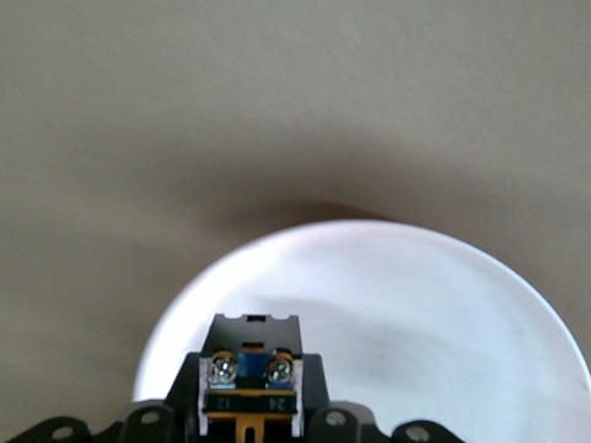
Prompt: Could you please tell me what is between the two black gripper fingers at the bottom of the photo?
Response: A small dark component with two metal screws is between the gripper fingers.

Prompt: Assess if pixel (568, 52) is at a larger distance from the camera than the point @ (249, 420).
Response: yes

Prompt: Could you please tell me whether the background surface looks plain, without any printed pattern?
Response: Yes, the background surface looks plain.

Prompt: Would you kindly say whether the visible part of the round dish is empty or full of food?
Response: The visible part of the dish looks empty of food.

